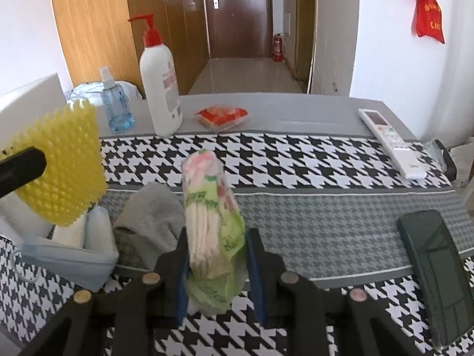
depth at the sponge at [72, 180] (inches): 5.4
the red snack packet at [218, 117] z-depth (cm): 36.3
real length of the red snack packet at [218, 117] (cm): 7.4
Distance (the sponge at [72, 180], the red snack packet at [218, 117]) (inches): 10.4
